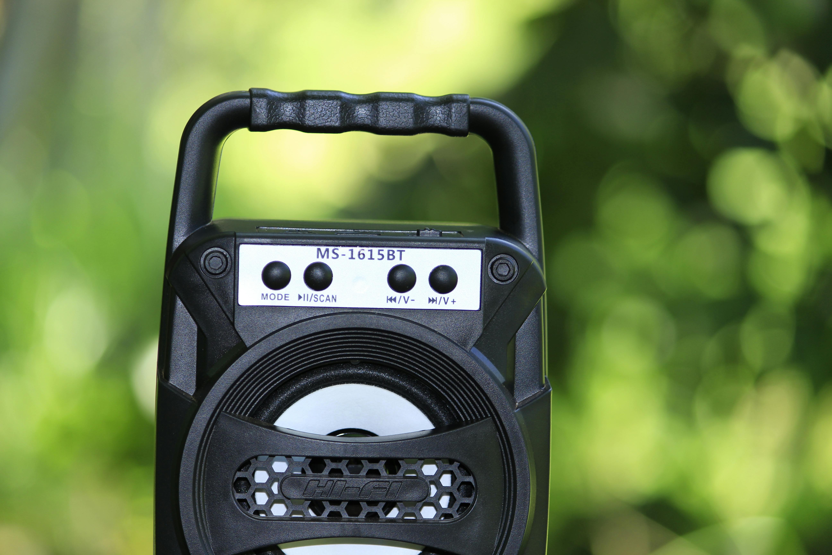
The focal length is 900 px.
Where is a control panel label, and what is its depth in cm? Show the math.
Location: (358, 276)
Edges: (239, 275), (480, 279)
Size in the image = sqrt((480 - 239)**2 + (279 - 275)**2) = 241 px
Real size ~ 8.7 cm
Distance = focal length * real size / size in the image = 900 * 8.7 / 241 = 32.5 cm
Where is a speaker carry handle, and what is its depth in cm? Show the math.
Location: (356, 118)
Edges: (183, 138), (532, 148)
Size in the image = sqrt((532 - 183)**2 + (148 - 138)**2) = 349 px
Real size ~ 13.6 cm
Distance = focal length * real size / size in the image = 900 * 13.6 / 349 = 35.1 cm
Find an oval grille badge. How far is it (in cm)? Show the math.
Location: (353, 488)
Edges: (280, 487), (428, 490)
Size in the image = sqrt((428 - 280)**2 + (490 - 487)**2) = 148 px
Real size ~ 5.1 cm
Distance = focal length * real size / size in the image = 900 * 5.1 / 148 = 31.0 cm
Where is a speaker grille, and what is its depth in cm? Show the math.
Location: (344, 475)
Edges: (232, 487), (475, 490)
Size in the image = sqrt((475 - 232)**2 + (490 - 487)**2) = 243 px
Real size ~ 8.6 cm
Distance = focal length * real size / size in the image = 900 * 8.6 / 243 = 31.9 cm
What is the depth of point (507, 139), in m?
0.355
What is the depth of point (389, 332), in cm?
32.1
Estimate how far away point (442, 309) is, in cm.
32.8
